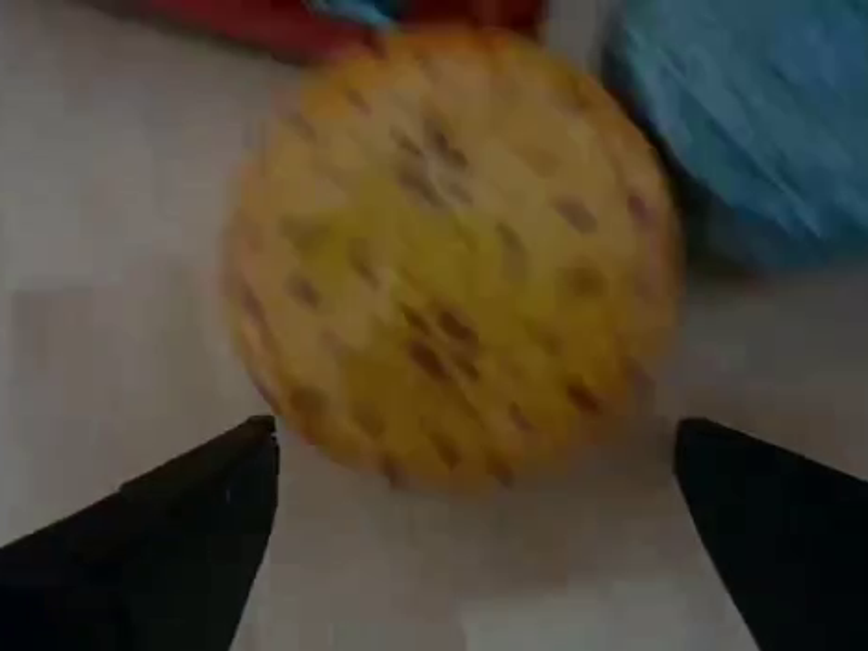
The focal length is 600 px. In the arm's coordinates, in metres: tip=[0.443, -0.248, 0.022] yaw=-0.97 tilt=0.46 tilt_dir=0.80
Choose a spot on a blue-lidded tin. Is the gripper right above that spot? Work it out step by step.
Blue-lidded tin: pixel (829, 112)
Going straight down, the gripper lands at: (479, 444)
Error right in the image ≈ 0.041 m
Error up in the image ≈ 0.041 m
Image right, in the arm's axes = (cos(yaw), sin(yaw)) = (cos(-0.97), sin(-0.97)) = (0.565, -0.825)
Image up, in the arm's axes = (-sin(yaw), cos(yaw)) = (0.825, 0.565)
Move = error right × image right + error up × image up = 0.041 × (0.565, -0.825) + 0.041 × (0.825, 0.565) = (0.057, -0.011) m
Goal = tip + move = (0.443, -0.248) + (0.057, -0.011) = (0.500, -0.259) m
Length of the move = √(0.057² + (-0.011)²) = 0.058 m
Lined up (within 0.02 m)? 0.058 ≥ 0.02, so no
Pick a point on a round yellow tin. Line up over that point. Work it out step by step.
Round yellow tin: pixel (453, 251)
Going straight down, the gripper lands at: (479, 444)
Error right in the image ≈ -0.003 m
Error up in the image ≈ 0.026 m
Image right, in the arm's axes = (cos(yaw), sin(yaw)) = (cos(-0.97), sin(-0.97)) = (0.565, -0.825)
Image up, in the arm's axes = (-sin(yaw), cos(yaw)) = (0.825, 0.565)
Move = error right × image right + error up × image up = -0.003 × (0.565, -0.825) + 0.026 × (0.825, 0.565) = (0.020, 0.017) m
Goal = tip + move = (0.443, -0.248) + (0.020, 0.017) = (0.463, -0.231) m
Length of the move = √(0.020² + 0.017²) = 0.026 m
Already lined up (within 0.02 m)? 0.026 ≥ 0.02, so no
